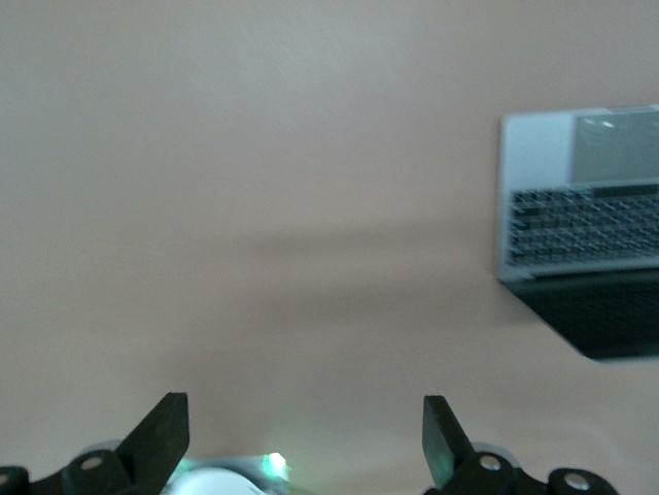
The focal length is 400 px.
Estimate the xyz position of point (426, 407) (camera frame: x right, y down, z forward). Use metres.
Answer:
(0.034, 0.057, 0.145)

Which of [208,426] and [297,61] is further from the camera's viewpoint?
[208,426]

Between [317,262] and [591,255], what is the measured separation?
1.193ft

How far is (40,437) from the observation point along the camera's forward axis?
1.940 ft

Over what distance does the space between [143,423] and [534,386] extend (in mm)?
600

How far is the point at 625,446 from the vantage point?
2.028 ft

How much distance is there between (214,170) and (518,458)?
0.620 meters

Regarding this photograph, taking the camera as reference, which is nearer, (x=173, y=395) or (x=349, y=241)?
(x=173, y=395)

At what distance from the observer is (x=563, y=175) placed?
49.5 cm

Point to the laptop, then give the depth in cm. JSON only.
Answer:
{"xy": [576, 211], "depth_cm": 50.8}

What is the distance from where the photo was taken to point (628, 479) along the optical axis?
0.636m

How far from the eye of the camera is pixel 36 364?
55.6cm

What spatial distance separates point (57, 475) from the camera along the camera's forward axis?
106 mm

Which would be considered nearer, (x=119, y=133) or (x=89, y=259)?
(x=119, y=133)

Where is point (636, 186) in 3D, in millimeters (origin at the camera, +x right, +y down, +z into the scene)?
(386, -83, 501)

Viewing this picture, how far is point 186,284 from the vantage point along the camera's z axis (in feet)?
1.730

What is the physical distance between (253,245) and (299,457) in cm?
34.1

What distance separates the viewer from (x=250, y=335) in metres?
0.551
